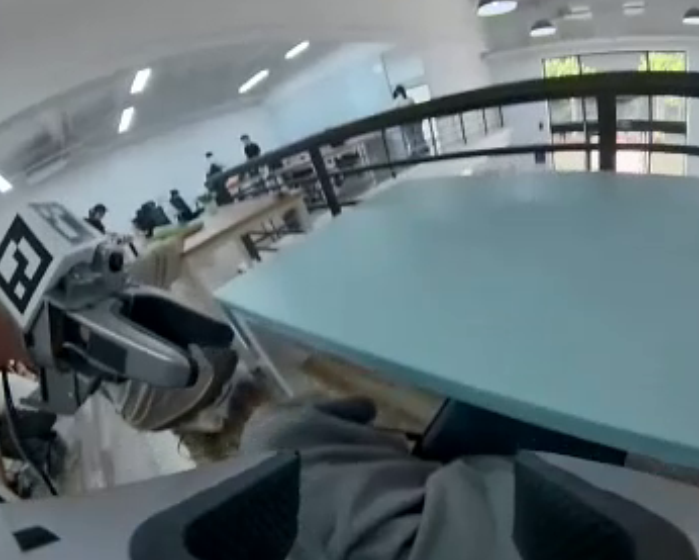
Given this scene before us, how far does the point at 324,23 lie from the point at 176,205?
533.8 centimetres

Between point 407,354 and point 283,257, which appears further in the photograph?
point 283,257

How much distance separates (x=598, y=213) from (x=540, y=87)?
60.6 centimetres

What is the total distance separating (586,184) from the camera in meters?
0.593

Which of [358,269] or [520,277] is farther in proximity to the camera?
[358,269]

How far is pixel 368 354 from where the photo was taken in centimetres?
36.2

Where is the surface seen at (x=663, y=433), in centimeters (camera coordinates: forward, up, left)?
(14.0, -11.6, -23.6)

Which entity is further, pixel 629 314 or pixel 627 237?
pixel 627 237

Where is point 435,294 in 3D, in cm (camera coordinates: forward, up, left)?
(41.6, -1.9, -12.0)

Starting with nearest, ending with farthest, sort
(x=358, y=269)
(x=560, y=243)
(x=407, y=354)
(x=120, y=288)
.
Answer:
(x=120, y=288) < (x=407, y=354) < (x=560, y=243) < (x=358, y=269)

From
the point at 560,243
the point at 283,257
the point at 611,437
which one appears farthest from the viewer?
the point at 283,257

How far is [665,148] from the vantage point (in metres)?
0.638

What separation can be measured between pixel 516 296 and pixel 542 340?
88 mm

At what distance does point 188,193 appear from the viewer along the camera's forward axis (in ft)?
22.888

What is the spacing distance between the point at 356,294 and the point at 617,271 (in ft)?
1.274

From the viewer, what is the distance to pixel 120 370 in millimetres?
183

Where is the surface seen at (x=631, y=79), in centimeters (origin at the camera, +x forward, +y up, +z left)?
(57.4, 61.4, -78.3)

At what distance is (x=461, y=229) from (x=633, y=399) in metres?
0.450

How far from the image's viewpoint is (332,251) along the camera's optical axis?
27.34 inches

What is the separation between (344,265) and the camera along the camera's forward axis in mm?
605

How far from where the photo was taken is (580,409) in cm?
19.3

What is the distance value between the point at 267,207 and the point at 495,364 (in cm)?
156.5

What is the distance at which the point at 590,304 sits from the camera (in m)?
0.286
